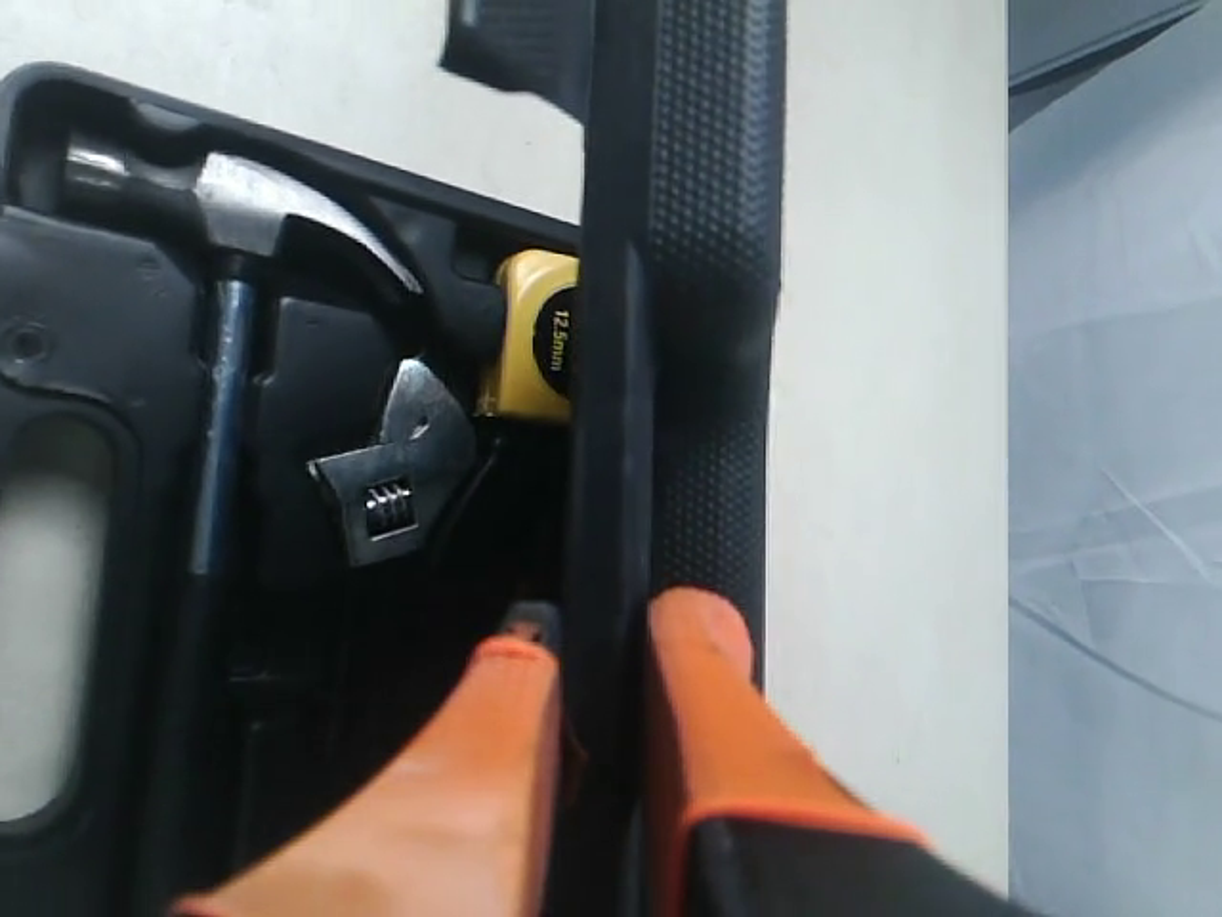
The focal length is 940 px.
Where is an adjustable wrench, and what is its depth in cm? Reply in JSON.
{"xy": [401, 490], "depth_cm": 27.0}
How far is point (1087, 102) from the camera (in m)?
0.67
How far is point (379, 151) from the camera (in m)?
0.32
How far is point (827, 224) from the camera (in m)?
0.47
